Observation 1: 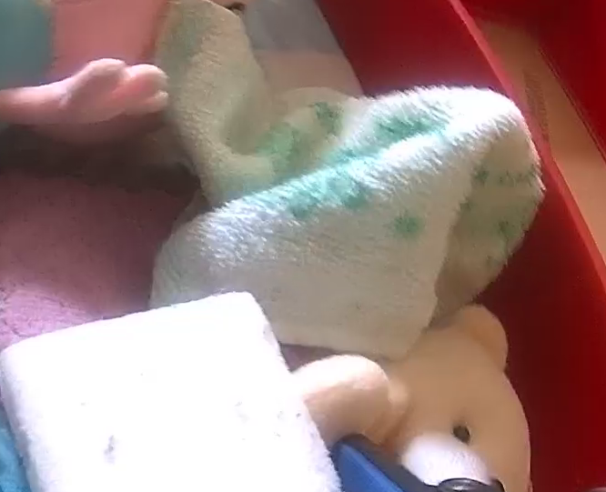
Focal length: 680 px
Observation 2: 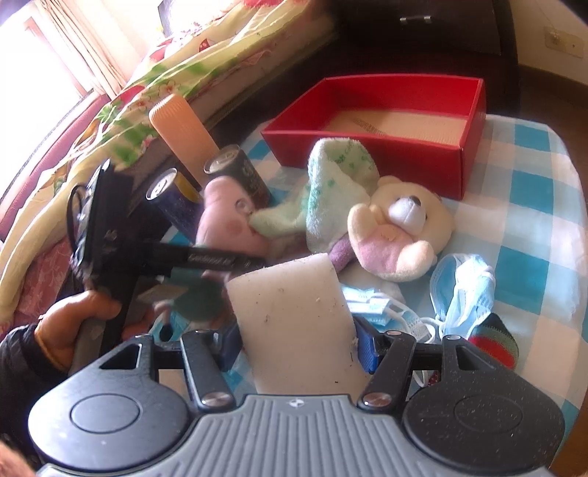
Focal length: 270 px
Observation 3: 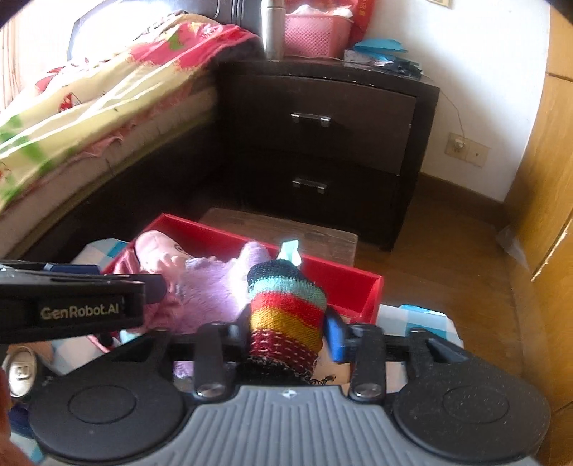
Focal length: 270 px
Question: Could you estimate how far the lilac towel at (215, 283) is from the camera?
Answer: around 23.2 cm

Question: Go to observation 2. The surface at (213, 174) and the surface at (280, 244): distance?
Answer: around 12.2 cm

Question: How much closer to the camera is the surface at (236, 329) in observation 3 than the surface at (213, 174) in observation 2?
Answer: 21.6 cm

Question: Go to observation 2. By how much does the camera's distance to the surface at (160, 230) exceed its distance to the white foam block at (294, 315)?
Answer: around 35.7 cm

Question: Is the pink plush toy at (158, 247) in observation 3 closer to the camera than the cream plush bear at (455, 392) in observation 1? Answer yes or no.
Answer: no

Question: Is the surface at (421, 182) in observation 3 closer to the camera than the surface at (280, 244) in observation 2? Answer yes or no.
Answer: no

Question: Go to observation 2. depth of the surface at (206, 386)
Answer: around 6.1 cm

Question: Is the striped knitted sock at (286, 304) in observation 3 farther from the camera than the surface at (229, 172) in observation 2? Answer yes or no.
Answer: no

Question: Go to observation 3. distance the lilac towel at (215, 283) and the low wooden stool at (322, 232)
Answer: around 23.9 cm

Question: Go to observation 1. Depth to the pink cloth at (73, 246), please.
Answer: around 18.0 cm

